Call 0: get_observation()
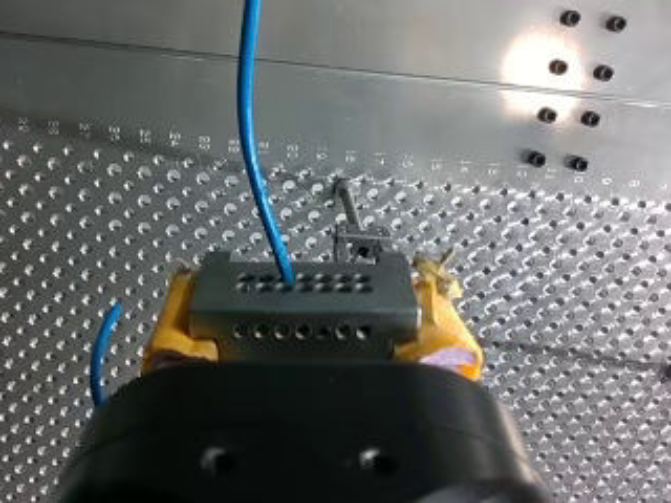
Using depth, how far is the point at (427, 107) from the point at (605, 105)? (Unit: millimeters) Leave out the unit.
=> 119
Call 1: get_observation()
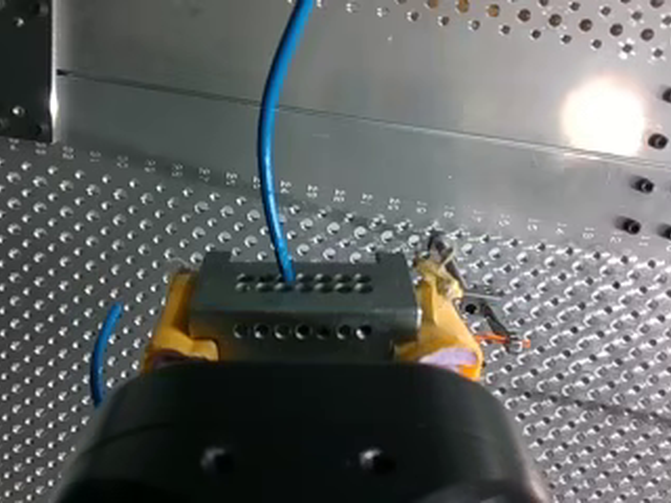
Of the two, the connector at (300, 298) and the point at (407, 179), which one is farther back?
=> point at (407, 179)
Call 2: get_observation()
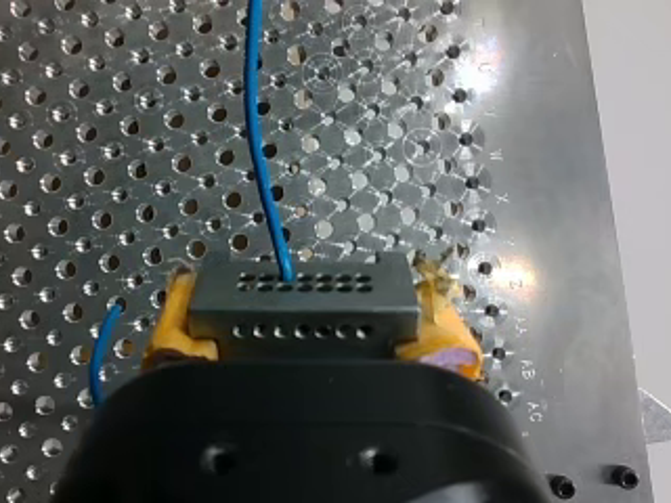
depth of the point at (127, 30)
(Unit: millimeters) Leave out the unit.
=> 284
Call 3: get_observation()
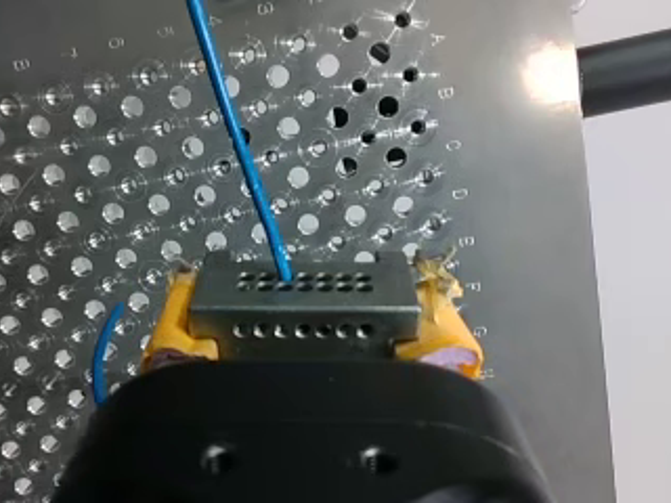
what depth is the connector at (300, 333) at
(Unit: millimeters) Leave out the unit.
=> 121
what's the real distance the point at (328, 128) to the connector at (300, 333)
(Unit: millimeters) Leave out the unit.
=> 149
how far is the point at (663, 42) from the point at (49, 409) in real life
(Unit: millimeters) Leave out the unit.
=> 317
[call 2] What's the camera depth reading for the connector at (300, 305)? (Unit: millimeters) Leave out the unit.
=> 117
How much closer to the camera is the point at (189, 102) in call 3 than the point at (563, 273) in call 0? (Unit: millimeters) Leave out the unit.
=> 224
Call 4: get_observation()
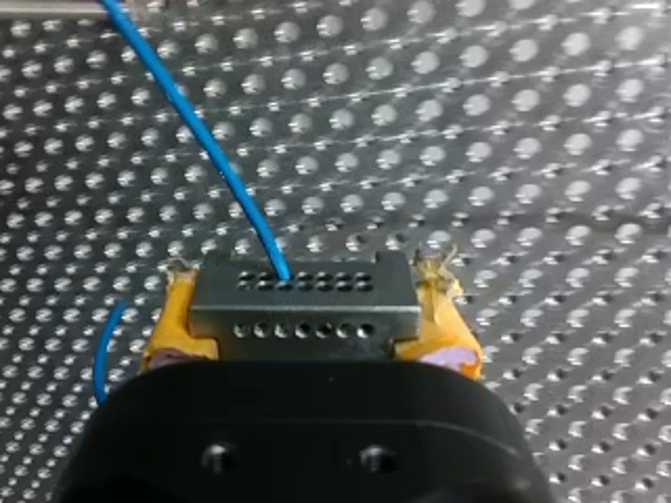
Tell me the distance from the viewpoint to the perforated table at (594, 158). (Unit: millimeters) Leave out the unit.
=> 274
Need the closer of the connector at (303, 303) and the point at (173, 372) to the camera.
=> point at (173, 372)
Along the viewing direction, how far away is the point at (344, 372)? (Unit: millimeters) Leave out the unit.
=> 89
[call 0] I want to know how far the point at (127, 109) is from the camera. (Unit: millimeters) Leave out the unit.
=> 411
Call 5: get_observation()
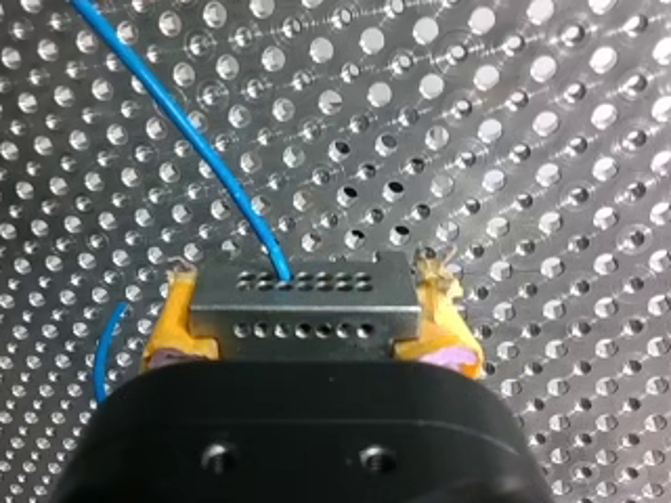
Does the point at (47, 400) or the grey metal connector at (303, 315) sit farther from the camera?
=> point at (47, 400)
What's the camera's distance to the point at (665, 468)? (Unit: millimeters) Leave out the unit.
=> 298
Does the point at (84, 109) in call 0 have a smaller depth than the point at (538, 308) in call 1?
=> yes
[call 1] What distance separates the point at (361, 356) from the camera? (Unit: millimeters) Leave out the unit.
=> 122
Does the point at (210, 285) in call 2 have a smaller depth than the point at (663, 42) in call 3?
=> yes
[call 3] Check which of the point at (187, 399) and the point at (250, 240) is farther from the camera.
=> point at (250, 240)
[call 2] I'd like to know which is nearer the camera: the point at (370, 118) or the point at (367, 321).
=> point at (367, 321)
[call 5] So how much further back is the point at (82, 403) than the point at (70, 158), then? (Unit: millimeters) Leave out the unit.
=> 68
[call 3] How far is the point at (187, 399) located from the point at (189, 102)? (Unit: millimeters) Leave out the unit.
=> 190
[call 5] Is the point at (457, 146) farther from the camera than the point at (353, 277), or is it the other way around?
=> point at (457, 146)
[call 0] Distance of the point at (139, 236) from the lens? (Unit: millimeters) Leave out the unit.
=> 443
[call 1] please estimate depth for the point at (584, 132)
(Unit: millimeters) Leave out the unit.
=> 440
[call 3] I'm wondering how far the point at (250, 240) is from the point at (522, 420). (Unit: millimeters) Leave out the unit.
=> 146
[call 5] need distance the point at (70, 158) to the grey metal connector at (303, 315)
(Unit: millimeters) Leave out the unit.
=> 221
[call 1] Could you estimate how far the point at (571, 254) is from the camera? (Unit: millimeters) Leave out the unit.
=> 468
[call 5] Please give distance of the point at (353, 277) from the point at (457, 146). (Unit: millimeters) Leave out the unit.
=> 143
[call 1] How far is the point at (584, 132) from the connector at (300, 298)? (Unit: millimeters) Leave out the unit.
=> 375
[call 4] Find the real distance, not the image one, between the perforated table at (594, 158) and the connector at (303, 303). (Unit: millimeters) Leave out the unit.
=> 200
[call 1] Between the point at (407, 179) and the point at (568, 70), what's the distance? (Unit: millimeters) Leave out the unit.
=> 126
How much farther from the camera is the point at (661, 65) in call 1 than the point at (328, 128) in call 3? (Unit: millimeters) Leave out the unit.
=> 170
